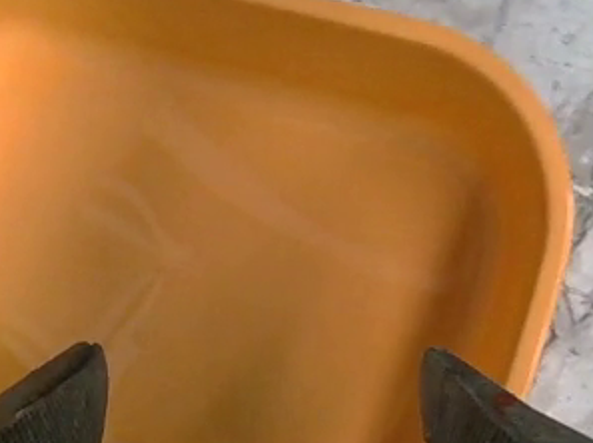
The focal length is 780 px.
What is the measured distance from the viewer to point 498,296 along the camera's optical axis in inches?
9.04

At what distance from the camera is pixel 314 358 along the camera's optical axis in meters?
0.26

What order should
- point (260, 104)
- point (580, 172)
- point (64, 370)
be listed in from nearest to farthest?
point (64, 370), point (580, 172), point (260, 104)

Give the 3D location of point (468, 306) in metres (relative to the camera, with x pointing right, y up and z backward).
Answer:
(0.053, -0.026, -0.243)

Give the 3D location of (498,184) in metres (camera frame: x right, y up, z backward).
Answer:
(0.059, 0.011, -0.234)

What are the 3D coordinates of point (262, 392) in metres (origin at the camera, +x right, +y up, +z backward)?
(-0.011, -0.057, -0.258)

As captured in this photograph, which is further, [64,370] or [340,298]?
[340,298]

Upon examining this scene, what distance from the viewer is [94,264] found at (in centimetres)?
27.8

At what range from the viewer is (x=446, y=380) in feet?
0.42

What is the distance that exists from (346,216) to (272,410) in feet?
0.22

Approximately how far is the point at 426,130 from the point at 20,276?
0.508ft

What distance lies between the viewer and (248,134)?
269 millimetres

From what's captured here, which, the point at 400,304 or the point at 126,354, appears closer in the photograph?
the point at 400,304

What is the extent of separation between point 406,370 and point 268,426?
0.162 ft

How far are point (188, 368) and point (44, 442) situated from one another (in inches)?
6.22

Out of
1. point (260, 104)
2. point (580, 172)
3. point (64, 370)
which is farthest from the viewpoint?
point (260, 104)

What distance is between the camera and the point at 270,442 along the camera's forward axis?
0.838ft

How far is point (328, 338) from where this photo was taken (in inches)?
10.01

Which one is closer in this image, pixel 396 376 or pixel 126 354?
pixel 396 376

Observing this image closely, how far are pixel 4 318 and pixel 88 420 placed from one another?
0.552 feet

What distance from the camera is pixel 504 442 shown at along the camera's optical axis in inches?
3.75

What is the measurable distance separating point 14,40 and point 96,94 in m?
0.04

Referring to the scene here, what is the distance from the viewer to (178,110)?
0.28m
